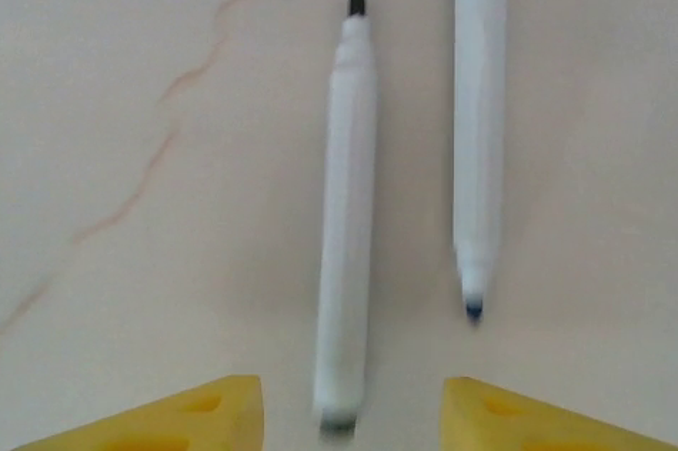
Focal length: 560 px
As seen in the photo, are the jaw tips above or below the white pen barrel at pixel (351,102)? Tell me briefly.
In the photo, the jaw tips are below the white pen barrel at pixel (351,102).
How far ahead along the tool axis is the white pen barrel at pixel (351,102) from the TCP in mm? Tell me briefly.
About 41 millimeters, forward only.
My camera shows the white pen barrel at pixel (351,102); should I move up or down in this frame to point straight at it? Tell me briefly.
Should be up.
